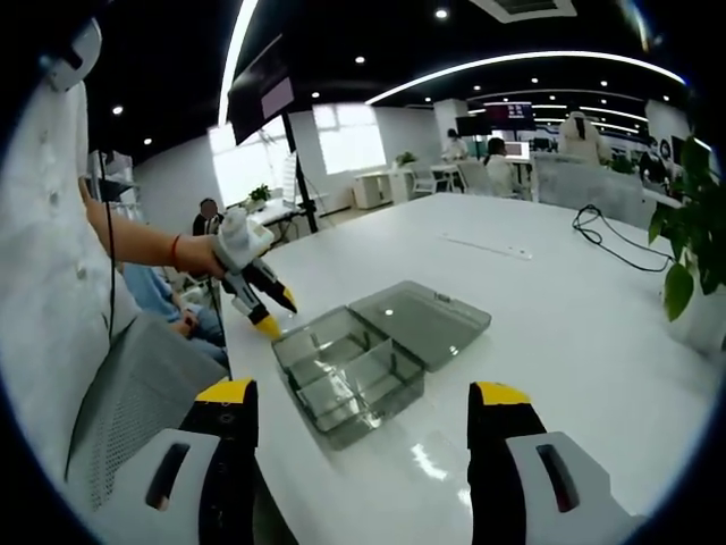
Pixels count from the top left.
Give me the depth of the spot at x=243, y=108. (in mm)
847mm
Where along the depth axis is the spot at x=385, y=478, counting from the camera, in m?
0.153m
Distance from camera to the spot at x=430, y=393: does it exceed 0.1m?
Yes
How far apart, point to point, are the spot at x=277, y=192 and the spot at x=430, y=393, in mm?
4830mm
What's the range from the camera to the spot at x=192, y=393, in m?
0.217m
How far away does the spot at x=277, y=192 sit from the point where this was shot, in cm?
433.4cm
